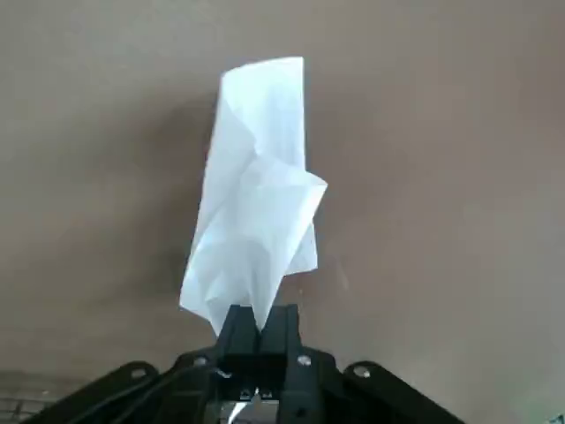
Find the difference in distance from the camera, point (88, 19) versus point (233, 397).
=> 0.038 m farther.
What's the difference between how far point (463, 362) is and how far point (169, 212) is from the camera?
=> 0.111 m, approximately.
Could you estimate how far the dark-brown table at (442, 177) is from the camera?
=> Roughly 0.222 m from the viewpoint.
